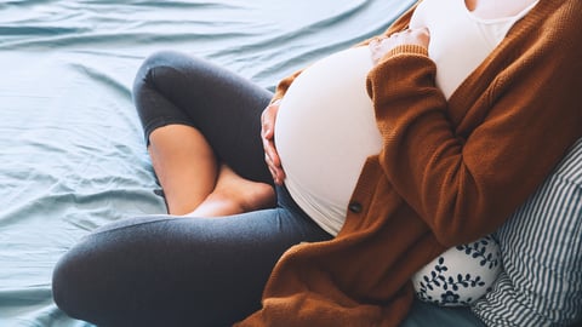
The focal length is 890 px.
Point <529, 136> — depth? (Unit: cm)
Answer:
Depth: 158.0 centimeters.
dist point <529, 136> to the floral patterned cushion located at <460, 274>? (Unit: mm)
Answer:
Around 315 millimeters.
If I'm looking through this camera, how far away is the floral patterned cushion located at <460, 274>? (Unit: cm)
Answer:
Roughly 172.3 centimeters.
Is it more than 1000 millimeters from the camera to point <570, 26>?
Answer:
Yes.
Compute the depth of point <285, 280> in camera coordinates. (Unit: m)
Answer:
It's about 1.774 meters away.
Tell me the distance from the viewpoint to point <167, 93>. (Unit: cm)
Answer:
Point <167, 93> sits about 217.0 centimeters away.
